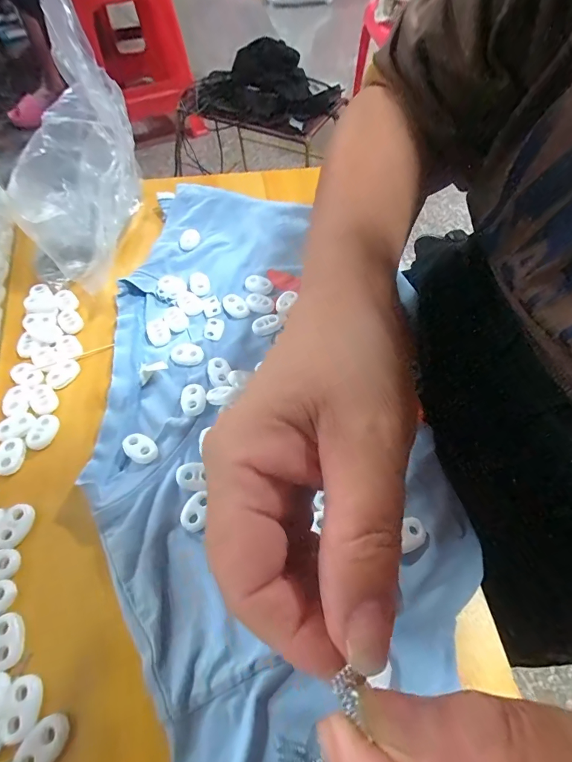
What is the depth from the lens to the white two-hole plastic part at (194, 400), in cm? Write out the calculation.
Opposite edges: (193, 383), (193, 416)
Actual size across the view ≈ 2.1 cm
Size in pixels = 416 − 383 = 33 px
Focal length ≈ 370 px
Distance = focal length × actual size / size in pixels = 370 × 2.1 / 33 = 23.5 cm
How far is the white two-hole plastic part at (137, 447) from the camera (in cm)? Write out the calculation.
Opposite edges: (122, 448), (157, 448)
Actual size across the view ≈ 2.1 cm
Size in pixels = 157 − 122 = 35 px
Distance = focal length × actual size / size in pixels = 370 × 2.1 / 35 = 22.2 cm
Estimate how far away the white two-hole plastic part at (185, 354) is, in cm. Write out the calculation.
Opposite edges: (170, 354), (204, 354)
Actual size across the view ≈ 2.3 cm
Size in pixels = 204 − 170 = 34 px
Distance = focal length × actual size / size in pixels = 370 × 2.3 / 34 = 25.0 cm
